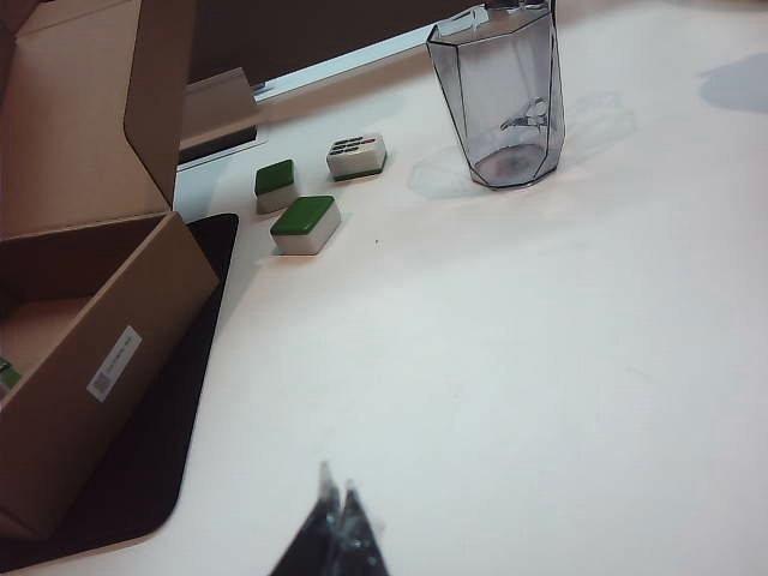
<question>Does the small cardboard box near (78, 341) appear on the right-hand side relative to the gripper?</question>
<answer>No</answer>
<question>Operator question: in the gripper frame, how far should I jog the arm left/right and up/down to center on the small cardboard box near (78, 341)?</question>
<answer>146 mm to the left, 81 mm down</answer>
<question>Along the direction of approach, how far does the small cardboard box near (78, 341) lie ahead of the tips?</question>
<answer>149 mm</answer>
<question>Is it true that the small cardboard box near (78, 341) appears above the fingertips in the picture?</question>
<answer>Yes</answer>
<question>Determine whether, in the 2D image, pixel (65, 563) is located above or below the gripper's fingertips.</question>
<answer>Below</answer>
